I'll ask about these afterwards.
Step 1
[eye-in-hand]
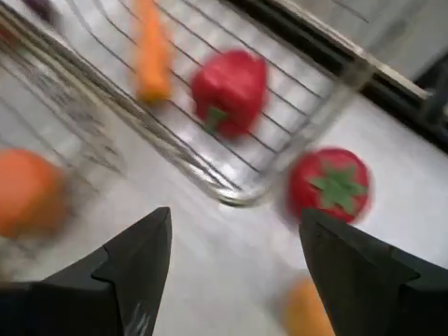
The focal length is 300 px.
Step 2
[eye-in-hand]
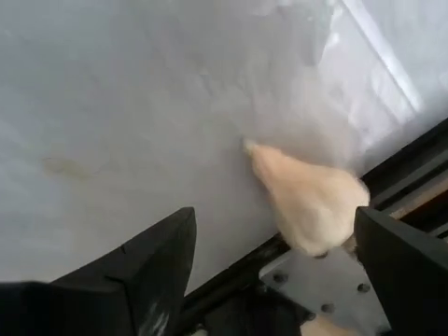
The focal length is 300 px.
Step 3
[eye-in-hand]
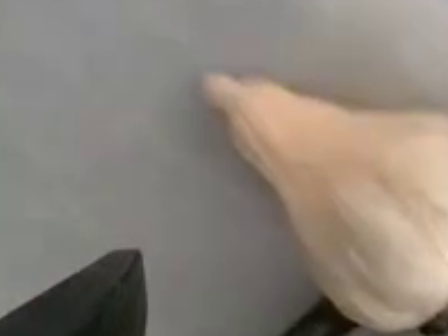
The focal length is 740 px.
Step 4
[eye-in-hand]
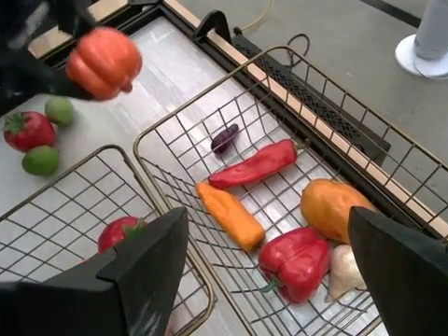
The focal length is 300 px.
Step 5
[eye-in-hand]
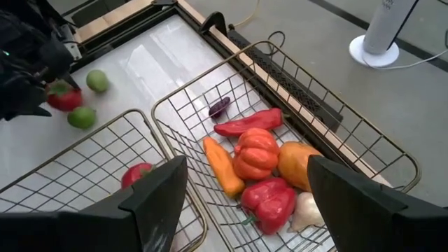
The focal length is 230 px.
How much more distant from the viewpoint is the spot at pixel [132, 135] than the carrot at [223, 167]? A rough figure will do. Close to 10 cm.
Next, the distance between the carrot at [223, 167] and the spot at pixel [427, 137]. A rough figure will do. About 134 cm, straight-line.
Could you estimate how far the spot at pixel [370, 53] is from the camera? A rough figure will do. I'd say 150 cm.
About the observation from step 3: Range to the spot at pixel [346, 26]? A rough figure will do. Looks like 16 cm.
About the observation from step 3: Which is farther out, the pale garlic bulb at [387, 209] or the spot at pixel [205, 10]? The spot at pixel [205, 10] sits farther back.
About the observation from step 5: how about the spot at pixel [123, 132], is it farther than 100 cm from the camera No
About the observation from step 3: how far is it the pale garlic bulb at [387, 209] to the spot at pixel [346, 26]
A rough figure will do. approx 5 cm
